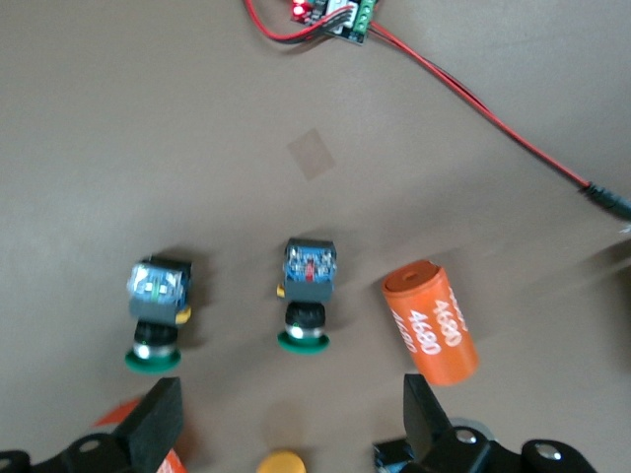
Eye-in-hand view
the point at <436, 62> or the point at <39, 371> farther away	point at <39, 371>
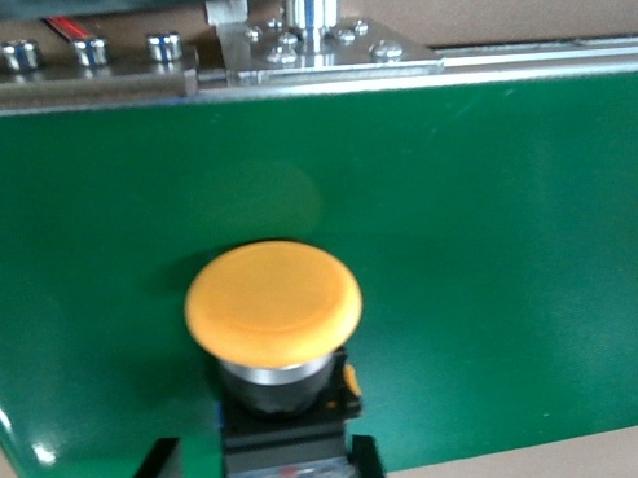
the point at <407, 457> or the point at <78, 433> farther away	point at <407, 457>
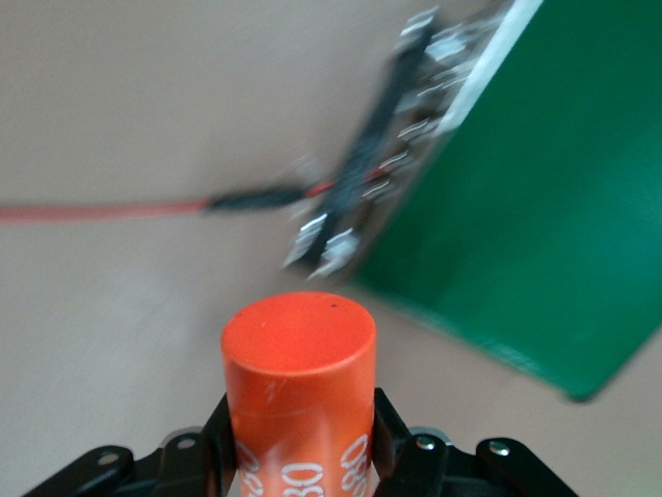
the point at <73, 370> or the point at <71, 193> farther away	point at <73, 370>
